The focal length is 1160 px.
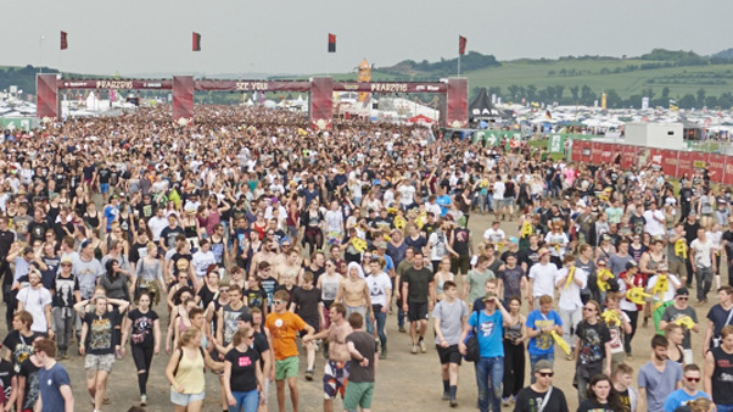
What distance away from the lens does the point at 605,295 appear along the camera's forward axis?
16427 mm

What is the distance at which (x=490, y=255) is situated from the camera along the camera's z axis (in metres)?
16.3

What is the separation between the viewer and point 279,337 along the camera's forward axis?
1240cm

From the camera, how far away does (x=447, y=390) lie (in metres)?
14.1

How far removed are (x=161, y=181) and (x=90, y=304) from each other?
16.7 m

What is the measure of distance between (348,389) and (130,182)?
20.7 metres

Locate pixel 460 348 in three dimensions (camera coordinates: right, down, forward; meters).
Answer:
(1.11, 1.69, 13.91)

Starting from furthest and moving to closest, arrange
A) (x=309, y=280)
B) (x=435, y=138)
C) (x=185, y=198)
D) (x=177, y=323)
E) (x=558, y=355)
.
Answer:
(x=435, y=138), (x=185, y=198), (x=558, y=355), (x=309, y=280), (x=177, y=323)

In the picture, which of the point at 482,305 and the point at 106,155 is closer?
the point at 482,305

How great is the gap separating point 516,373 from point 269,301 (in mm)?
3610

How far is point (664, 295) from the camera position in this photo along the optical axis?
16.1 meters

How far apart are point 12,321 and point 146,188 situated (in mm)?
18011

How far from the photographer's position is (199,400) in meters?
11.2

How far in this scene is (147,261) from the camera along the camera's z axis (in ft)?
52.8

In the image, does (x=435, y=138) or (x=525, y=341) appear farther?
(x=435, y=138)

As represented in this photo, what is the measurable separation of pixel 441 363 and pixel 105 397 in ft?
14.0

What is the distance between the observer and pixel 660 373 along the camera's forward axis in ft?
34.9

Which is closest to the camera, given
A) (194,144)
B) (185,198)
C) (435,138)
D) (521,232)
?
(521,232)

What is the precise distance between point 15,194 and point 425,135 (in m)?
51.8

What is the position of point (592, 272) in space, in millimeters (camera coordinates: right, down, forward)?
(3111, 935, 16612)

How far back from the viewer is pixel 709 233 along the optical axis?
2047 cm

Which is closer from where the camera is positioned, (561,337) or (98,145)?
(561,337)

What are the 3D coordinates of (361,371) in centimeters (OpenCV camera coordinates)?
(-6, 160, 1126)
